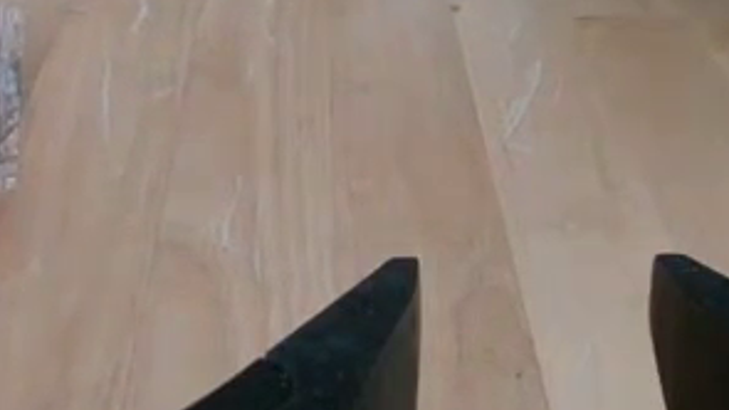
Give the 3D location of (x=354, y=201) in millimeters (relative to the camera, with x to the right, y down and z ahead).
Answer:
(-2, -1, 227)

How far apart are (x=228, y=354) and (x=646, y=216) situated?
4.75 inches

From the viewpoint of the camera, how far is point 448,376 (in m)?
0.188

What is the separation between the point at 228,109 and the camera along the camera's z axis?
25.5cm

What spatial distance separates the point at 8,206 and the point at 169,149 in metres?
0.045

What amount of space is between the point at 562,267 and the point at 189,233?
0.100 meters

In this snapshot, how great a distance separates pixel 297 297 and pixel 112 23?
14.2 centimetres

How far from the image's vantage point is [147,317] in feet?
0.655

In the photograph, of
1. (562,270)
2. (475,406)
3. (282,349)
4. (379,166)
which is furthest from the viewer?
(379,166)

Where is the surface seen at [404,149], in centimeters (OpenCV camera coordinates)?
(1.3, -1.7, 24.4)

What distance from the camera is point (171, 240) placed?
0.712ft

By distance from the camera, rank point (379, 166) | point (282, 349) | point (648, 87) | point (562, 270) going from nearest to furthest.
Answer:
point (282, 349)
point (562, 270)
point (379, 166)
point (648, 87)

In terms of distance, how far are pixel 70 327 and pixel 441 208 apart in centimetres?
9.8

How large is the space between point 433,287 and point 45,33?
169 millimetres

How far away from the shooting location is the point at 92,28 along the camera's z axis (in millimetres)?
286

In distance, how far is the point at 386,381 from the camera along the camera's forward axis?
0.263 ft

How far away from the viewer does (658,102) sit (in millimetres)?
262

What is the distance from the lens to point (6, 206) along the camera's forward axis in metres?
0.226

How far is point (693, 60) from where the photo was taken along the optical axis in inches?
11.02

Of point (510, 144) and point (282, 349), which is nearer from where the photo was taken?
point (282, 349)

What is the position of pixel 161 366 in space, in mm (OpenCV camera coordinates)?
(-45, 36, 190)

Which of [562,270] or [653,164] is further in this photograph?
[653,164]
